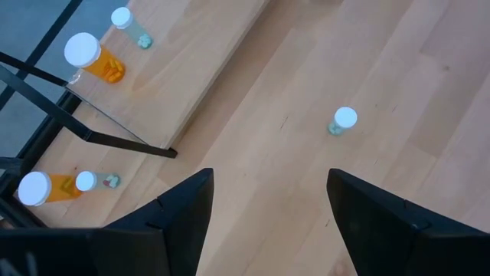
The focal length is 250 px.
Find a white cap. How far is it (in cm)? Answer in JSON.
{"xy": [34, 186], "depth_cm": 33.3}
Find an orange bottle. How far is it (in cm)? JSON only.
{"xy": [87, 54], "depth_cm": 31.0}
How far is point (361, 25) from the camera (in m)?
0.387
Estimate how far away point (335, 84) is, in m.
0.376
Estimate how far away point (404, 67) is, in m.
0.368
